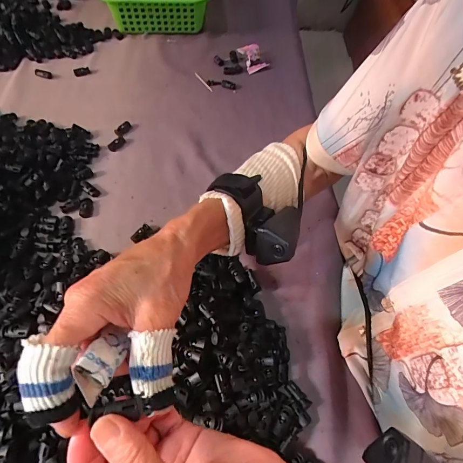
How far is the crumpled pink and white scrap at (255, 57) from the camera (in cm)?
63.2
